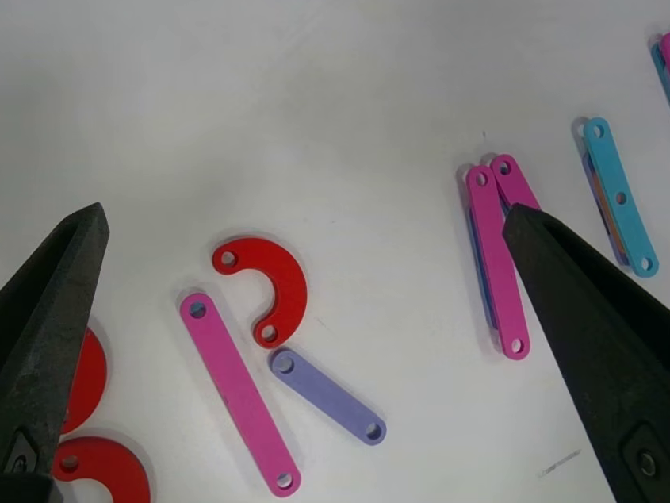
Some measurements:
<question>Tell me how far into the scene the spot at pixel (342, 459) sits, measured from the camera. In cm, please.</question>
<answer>roughly 32.3 cm</answer>
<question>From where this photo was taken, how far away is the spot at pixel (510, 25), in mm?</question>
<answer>roughly 374 mm</answer>
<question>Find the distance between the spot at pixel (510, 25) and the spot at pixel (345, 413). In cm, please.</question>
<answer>roughly 28.9 cm</answer>
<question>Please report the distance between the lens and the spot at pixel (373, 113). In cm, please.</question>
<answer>roughly 33.7 cm</answer>
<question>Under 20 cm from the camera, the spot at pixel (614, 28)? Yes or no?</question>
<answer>no</answer>
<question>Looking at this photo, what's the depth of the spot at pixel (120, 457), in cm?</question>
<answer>roughly 27.3 cm</answer>
